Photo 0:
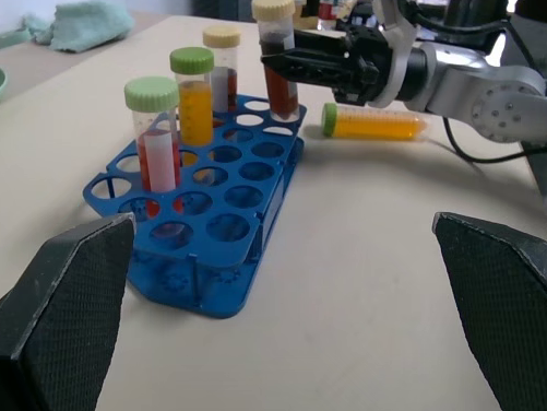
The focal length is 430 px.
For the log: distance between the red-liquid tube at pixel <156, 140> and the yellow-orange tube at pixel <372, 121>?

26.9 cm.

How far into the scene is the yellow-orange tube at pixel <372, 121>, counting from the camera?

46.7 cm.

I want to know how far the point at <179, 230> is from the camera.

27.3 cm.

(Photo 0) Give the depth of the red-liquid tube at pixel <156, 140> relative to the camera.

27.6 cm.

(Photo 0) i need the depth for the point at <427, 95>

39.2 cm.

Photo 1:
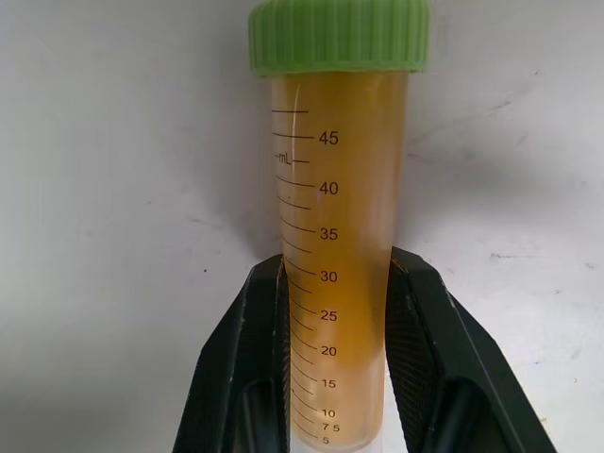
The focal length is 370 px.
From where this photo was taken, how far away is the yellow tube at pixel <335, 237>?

7.4 cm.

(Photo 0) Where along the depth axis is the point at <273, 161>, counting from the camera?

34.0 cm.

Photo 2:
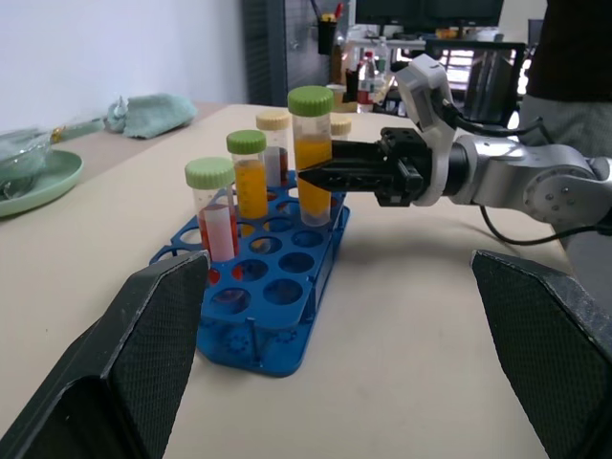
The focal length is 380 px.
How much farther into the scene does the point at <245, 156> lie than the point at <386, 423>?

9.7 cm.

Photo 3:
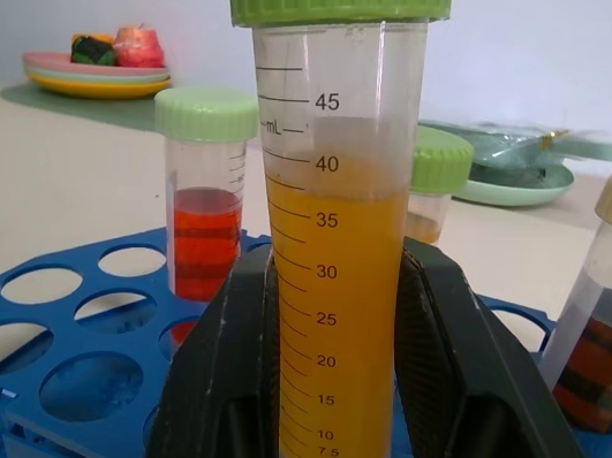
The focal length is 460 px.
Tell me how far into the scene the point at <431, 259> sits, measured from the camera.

8.3 cm.

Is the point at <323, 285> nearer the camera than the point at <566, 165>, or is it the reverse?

The point at <323, 285>.

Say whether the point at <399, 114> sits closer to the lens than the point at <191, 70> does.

Yep.

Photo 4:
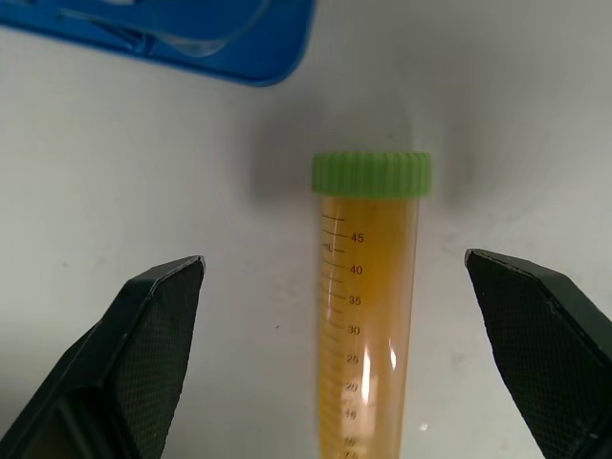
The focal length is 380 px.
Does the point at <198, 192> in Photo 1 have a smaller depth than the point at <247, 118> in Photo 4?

Yep.

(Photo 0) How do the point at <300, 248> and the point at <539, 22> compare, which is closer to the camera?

The point at <300, 248>.

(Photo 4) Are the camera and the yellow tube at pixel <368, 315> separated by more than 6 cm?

Yep.

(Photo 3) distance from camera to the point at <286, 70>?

6.8 cm.

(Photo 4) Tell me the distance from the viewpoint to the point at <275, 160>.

12.8 cm.

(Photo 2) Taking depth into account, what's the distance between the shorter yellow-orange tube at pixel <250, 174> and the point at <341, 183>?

8.3 cm.

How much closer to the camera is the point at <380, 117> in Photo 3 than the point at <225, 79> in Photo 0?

32.3 cm.

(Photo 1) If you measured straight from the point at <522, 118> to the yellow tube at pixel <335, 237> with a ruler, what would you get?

5.2 cm.

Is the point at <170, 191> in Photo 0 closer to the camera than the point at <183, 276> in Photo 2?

Nope.

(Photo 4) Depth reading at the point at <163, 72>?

12.7 cm.

